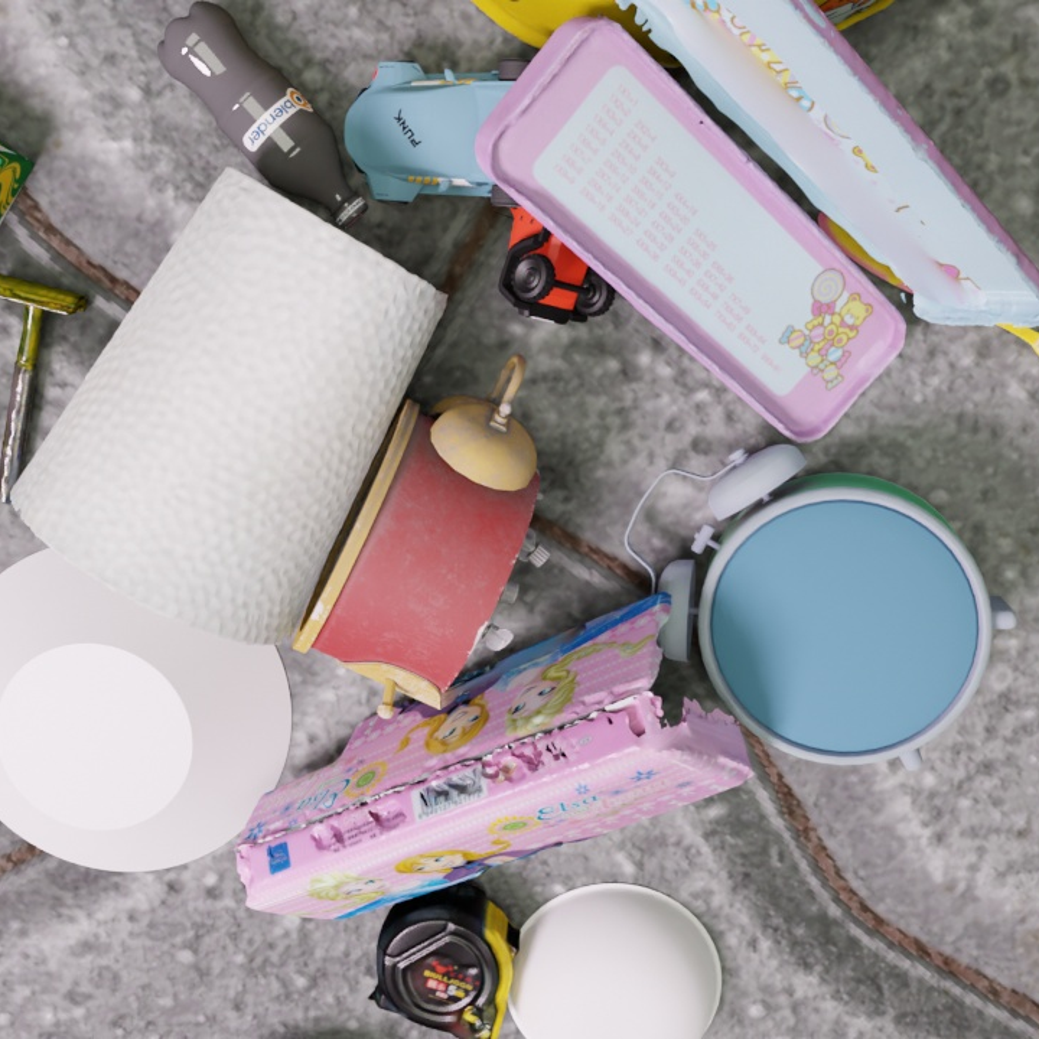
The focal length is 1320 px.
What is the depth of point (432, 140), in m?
0.533
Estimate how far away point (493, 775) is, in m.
0.554
